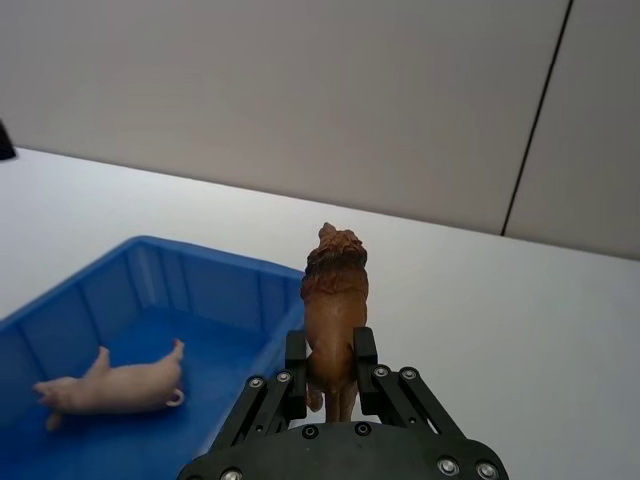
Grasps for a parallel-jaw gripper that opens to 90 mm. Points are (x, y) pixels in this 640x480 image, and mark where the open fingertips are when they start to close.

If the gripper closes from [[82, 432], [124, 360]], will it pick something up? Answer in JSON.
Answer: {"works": true}

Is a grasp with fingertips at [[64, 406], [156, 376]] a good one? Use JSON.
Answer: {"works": false, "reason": "too_narrow"}

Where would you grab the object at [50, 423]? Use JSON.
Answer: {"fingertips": [[103, 428], [120, 359]]}

